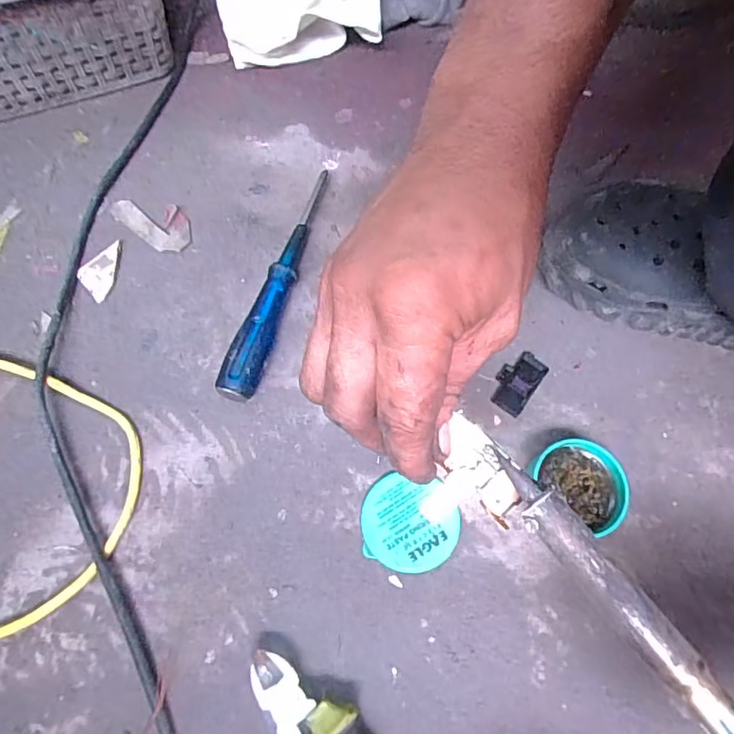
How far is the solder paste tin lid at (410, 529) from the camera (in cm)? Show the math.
Opposite edges: (397, 472), (397, 573)
Real span parallel to the image plane ~ 6.6 cm
Span in the image = 573 - 472 = 101 px
Focal length ~ 540 px
Distance from the camera = focal length * real span / span in the image = 540 * 6.6 / 101 = 35.3 cm
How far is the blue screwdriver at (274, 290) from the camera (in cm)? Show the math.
Opposite edges: (327, 171), (230, 398)
Real span parallel to the image plane ~ 18.3 cm
Span in the image = sqrt((327 - 230)**2 + (398 - 171)**2) = 247 px
Distance from the camera = focal length * real span / span in the image = 540 * 18.3 / 247 = 40.0 cm
